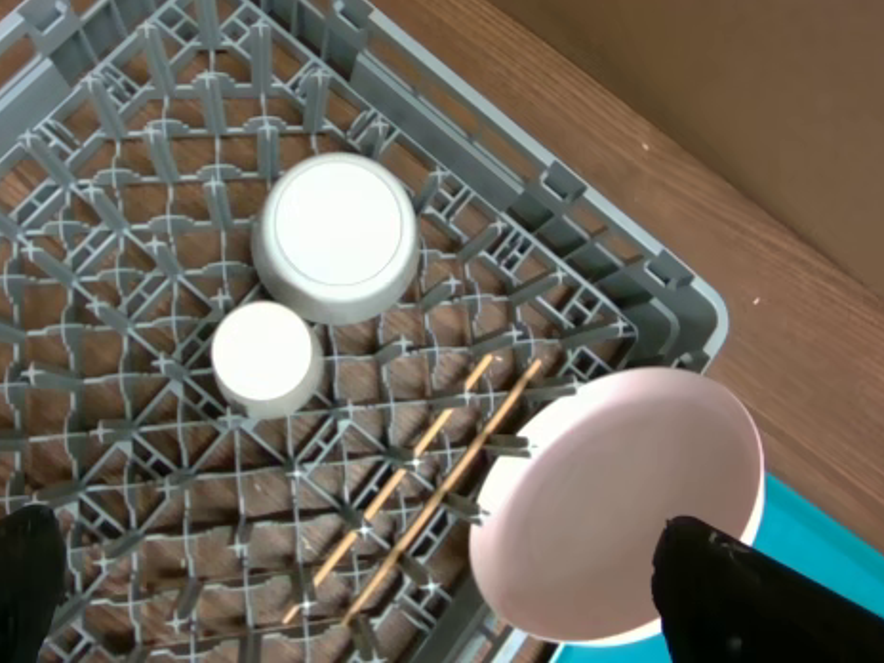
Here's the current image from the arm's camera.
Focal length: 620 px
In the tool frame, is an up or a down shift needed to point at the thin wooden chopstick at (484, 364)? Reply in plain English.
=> For pointing at the thin wooden chopstick at (484, 364), the required vertical shift in the gripper's frame is down.
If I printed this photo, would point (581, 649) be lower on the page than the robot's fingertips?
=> Yes.
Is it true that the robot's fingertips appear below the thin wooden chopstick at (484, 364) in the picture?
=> Yes.
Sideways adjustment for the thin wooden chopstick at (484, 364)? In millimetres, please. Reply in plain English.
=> The side offset from the fingertips to the thin wooden chopstick at (484, 364) works out to 93 mm right.
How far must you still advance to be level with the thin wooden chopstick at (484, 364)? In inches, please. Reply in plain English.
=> Depth-wise, along the approach, the thin wooden chopstick at (484, 364) lies in front of the fingers by 13.3 in.
